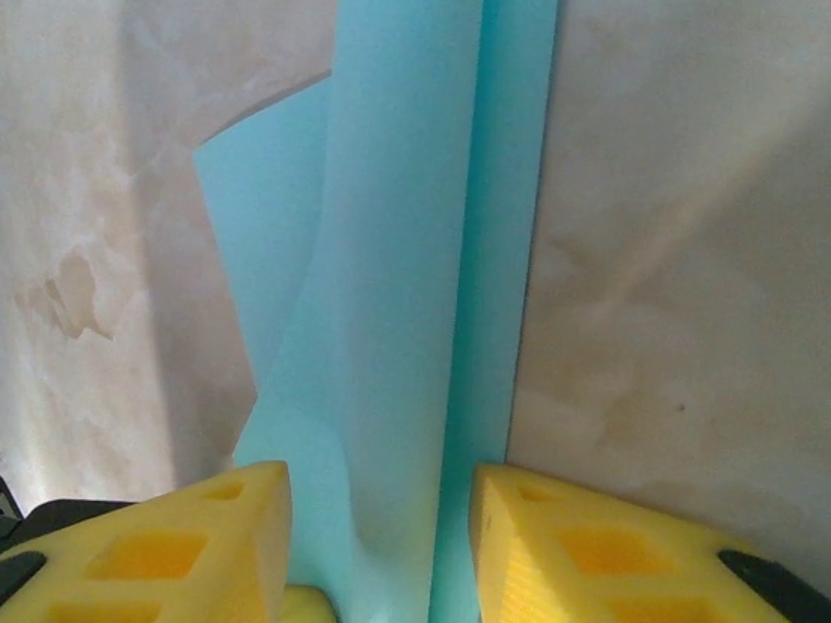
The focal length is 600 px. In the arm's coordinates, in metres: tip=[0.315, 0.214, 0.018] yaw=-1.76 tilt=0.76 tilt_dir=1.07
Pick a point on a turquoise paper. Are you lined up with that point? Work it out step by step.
Turquoise paper: pixel (335, 192)
Going straight down, the gripper lands at: (388, 491)
Offset right in the picture ≈ -0.013 m
Offset up in the picture ≈ 0.046 m
Picture right, in the arm's axes = (cos(yaw), sin(yaw)) = (cos(-1.76), sin(-1.76)) = (-0.188, -0.982)
Picture up, in the arm's axes = (-sin(yaw), cos(yaw)) = (0.982, -0.188)
Move = offset right × picture right + offset up × picture up = -0.013 × (-0.188, -0.982) + 0.046 × (0.982, -0.188) = (0.048, 0.004) m
Goal = tip + move = (0.315, 0.214) + (0.048, 0.004) = (0.363, 0.218) m
Distance to move = √(0.048² + 0.004²) = 0.048 m
Lined up (within 0.02 m)? 0.048 ≥ 0.02, so no
